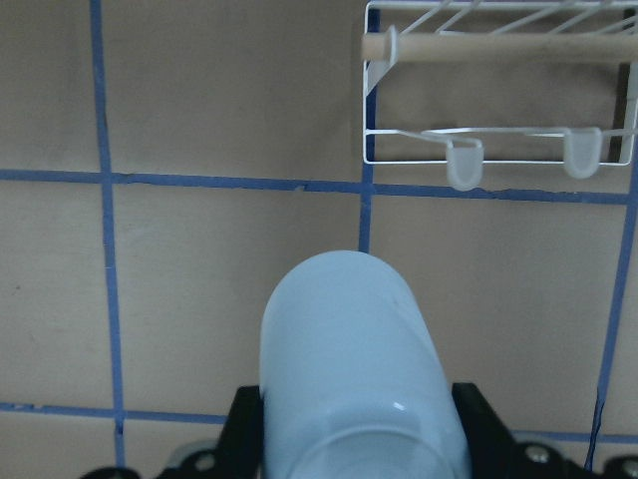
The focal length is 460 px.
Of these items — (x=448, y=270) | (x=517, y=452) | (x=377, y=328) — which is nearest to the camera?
(x=517, y=452)

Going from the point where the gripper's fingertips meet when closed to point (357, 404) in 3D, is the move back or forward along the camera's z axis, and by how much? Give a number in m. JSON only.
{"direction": "back", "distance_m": 0.047}

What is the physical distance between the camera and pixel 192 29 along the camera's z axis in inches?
15.59

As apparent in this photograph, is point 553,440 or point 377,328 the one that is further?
point 553,440

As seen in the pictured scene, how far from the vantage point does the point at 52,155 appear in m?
0.421

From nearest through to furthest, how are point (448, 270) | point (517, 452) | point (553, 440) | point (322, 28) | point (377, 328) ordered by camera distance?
1. point (517, 452)
2. point (377, 328)
3. point (322, 28)
4. point (448, 270)
5. point (553, 440)

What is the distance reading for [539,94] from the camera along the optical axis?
396mm

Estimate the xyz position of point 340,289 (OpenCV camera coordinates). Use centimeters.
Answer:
(0.7, 1.7, 15.6)

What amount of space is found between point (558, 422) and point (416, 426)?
425mm

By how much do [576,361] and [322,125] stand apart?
32.8 centimetres

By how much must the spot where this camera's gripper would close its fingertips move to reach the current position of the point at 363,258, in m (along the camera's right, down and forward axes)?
(0.004, -0.050, 0.015)

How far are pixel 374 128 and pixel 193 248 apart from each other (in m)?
0.198

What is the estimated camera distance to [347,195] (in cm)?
41.9

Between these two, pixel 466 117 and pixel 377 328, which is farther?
pixel 466 117

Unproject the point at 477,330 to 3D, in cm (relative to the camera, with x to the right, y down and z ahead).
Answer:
(14.8, 8.6, 44.0)

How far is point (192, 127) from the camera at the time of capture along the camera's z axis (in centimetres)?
41.2

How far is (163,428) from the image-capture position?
471 millimetres

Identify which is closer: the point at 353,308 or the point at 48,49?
the point at 353,308

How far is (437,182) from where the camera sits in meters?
0.414

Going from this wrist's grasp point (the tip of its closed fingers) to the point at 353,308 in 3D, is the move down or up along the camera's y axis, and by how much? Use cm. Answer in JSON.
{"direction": "up", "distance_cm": 3.6}

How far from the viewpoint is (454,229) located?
422mm

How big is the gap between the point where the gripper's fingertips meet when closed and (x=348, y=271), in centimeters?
4.6

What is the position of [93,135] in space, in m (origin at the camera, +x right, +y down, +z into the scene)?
(-0.205, -0.094, 0.416)

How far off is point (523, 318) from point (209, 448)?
388 millimetres

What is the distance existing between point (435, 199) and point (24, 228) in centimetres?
38.3

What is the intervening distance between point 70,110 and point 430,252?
1.144ft

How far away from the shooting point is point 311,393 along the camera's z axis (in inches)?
4.73
